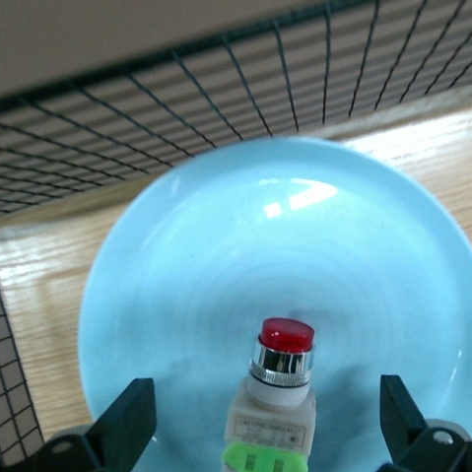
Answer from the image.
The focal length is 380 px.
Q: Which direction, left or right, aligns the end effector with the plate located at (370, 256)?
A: right
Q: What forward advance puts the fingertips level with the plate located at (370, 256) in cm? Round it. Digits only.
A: 3
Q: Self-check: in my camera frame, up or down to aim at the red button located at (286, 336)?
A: up
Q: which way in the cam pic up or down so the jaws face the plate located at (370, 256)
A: up
